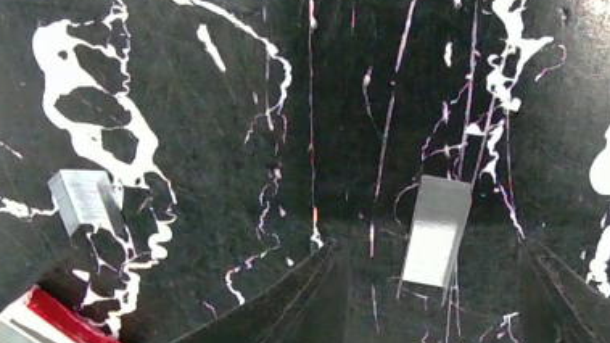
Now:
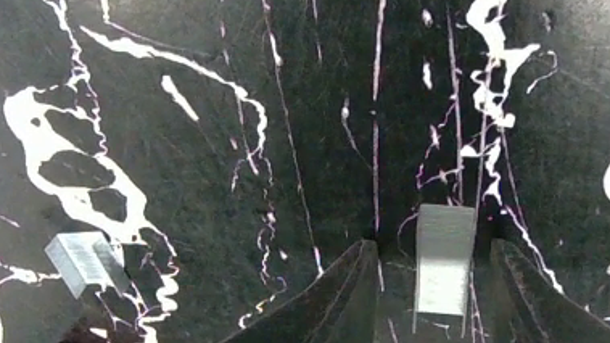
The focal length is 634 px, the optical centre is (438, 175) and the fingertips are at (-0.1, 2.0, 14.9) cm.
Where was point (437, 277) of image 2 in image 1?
[426, 248]
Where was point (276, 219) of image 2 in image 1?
[281, 176]
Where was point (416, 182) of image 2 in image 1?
[420, 154]
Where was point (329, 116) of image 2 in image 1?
[351, 82]
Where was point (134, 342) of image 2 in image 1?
[115, 288]
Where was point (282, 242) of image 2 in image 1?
[283, 199]
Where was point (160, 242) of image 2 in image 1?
[163, 188]
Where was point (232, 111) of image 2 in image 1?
[260, 67]
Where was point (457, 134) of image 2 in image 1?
[466, 112]
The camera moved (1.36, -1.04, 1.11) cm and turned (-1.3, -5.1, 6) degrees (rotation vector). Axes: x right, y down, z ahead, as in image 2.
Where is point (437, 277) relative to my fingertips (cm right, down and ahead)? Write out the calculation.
Match in image 1: (426, 248)
Lens distortion: small
Without the rotation = (426, 248) rotated by (1.3, 5.1, -6) degrees = (489, 232)
Parallax in x = 489 - 437 = 52 px
Pixels from centre = 489 - 438 = 51 px
Depth = (focal length * move right - pixels from centre * move ahead) / parallax = (634 * 1.36 - 51 * 1.11) / 52 = (862.24 - 56.61) / 52 = 805.63 / 52 = 15.5 cm
Right of the camera = (x - centre x) * depth / focal length = (437 - 438) * 15.5 / 634 = 0.0 cm
Down from the camera = (y - centre y) * depth / focal length = (277 - 175) * 15.5 / 634 = 2.5 cm
From the fingertips = (right, down, depth) - fingertips = (0.0, 2.5, 15.5) - (-0.1, 2.0, 14.9) = (0.1, 0.5, 0.6) cm
Would the fingertips close on that exact spot? yes
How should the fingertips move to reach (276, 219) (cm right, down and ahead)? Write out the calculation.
Match in image 1: (281, 176)
Lens distortion: small
Without the rotation = (281, 176) rotated by (1.3, 5.1, -6) degrees = (340, 175)
Parallax in x = 340 - 276 = 64 px
Pixels from centre = 340 - 438 = -98 px
Depth = (focal length * move right - pixels from centre * move ahead) / parallax = (634 * 1.36 - (-98) * 1.11) / 64 = (862.24 - (-108.78)) / 64 = 971.02 / 64 = 15.2 cm
Right of the camera = (x - centre x) * depth / focal length = (276 - 438) * 15.2 / 634 = -3.9 cm
Down from the camera = (y - centre y) * depth / focal length = (219 - 175) * 15.2 / 634 = 1.1 cm
From the fingertips = (right, down, depth) - fingertips = (-3.9, 1.1, 15.2) - (-0.1, 2.0, 14.9) = (-3.8, -0.9, 0.3) cm
Would the fingertips close on that exact spot? maybe
